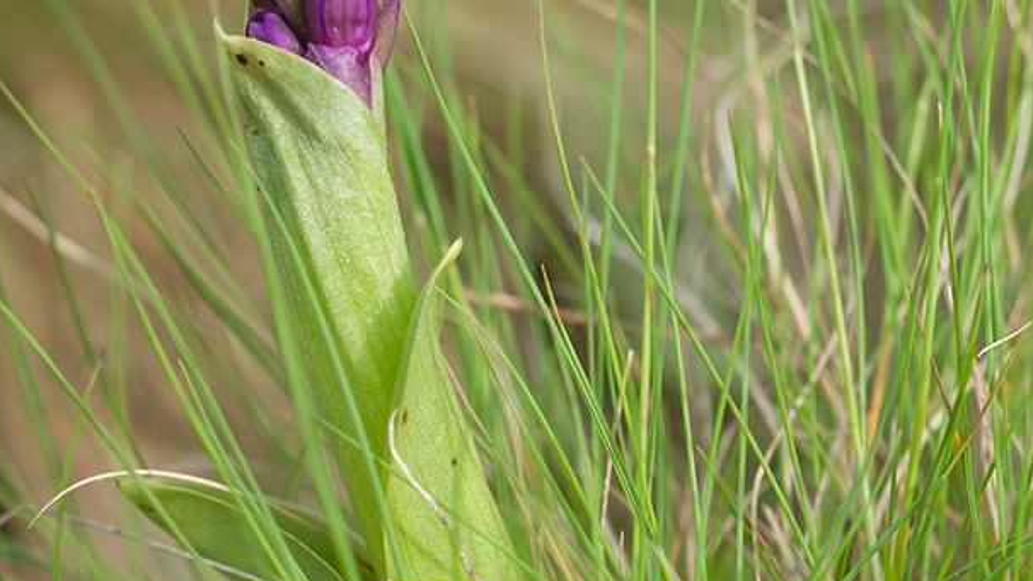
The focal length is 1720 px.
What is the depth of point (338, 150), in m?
0.180
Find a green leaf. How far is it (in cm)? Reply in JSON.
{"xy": [333, 251], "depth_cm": 18.2}
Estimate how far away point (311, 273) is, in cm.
18.2
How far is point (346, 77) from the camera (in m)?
0.181
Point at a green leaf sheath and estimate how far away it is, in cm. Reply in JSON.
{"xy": [382, 370], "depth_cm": 18.5}
